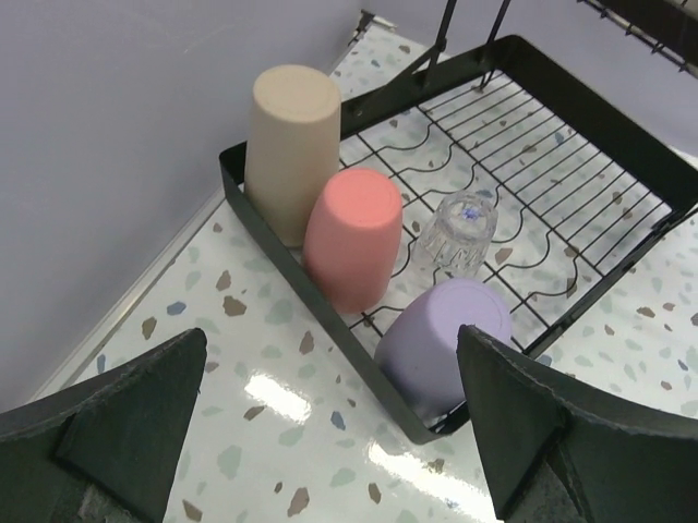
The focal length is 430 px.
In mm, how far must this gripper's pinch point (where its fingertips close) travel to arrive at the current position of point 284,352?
219

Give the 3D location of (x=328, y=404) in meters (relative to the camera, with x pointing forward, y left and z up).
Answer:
(0.339, 0.022, -0.112)

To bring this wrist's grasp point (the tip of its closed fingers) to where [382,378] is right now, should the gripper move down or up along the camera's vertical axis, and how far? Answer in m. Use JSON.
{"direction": "down", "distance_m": 0.053}

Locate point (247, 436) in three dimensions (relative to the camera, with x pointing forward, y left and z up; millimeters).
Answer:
(320, 82, -130)

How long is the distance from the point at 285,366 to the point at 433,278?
0.152m

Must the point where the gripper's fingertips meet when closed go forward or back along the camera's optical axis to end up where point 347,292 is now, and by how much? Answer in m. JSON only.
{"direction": "forward", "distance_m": 0.177}

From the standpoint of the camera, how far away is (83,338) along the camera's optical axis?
1.135ft

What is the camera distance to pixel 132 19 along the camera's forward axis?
28.4 cm

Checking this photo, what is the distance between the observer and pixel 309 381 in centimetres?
34.6

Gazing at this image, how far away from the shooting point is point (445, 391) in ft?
0.868

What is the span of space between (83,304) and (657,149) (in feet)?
1.902

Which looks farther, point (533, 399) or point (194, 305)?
point (194, 305)

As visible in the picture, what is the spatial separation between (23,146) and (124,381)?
236mm

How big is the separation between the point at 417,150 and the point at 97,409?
1.463 ft

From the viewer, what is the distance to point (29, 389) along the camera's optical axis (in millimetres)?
322

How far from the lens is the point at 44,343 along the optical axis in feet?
1.081

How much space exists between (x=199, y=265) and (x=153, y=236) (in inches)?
2.48

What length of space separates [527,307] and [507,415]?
328mm

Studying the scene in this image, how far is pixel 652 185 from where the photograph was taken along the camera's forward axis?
0.470 meters

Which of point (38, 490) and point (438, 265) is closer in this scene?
point (38, 490)

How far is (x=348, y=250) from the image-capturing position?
0.942 feet

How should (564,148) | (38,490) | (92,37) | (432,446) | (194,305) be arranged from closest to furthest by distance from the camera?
(38,490) < (92,37) < (432,446) < (194,305) < (564,148)

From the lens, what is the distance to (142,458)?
0.339 feet

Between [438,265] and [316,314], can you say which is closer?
[316,314]

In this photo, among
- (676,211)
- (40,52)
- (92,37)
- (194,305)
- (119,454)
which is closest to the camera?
(119,454)

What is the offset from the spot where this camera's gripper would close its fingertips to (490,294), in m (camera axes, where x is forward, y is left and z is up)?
(0.107, -0.089, 0.007)

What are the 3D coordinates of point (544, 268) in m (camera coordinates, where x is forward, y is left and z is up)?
(0.431, -0.192, -0.004)
